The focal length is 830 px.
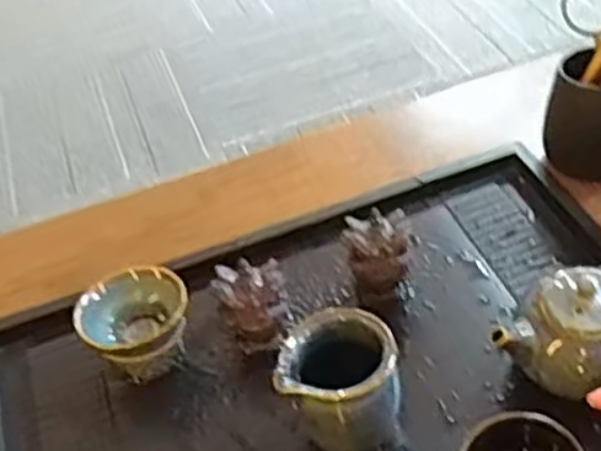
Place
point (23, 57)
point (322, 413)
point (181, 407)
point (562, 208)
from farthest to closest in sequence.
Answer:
point (23, 57), point (562, 208), point (181, 407), point (322, 413)

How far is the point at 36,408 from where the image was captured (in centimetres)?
60.2

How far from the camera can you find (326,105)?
5.875 feet

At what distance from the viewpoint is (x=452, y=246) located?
0.657m

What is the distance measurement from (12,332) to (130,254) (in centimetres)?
10.7

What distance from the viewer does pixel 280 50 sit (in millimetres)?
1953

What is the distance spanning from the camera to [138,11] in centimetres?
217.6

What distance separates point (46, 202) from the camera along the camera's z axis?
166.9cm

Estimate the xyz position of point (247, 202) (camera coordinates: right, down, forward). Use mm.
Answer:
(-45, -20, 721)

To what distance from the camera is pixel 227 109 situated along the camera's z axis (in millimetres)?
1809

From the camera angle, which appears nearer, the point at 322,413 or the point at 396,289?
the point at 322,413

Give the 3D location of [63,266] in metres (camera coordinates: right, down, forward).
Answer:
(-0.194, 0.034, 0.703)

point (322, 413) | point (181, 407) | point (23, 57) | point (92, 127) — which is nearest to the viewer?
point (322, 413)

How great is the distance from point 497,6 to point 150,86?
823mm

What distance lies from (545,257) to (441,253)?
82 mm

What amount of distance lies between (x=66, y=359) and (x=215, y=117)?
120.4 centimetres

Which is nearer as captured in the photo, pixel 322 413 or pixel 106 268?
pixel 322 413

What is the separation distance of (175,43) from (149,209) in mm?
1347

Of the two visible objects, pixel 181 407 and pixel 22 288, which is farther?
pixel 22 288

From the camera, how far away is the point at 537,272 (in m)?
0.629

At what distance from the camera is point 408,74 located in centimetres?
180.3

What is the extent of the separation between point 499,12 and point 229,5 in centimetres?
67.9

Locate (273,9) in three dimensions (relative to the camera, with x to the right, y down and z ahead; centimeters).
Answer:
(-6.5, -53.6, 208.8)
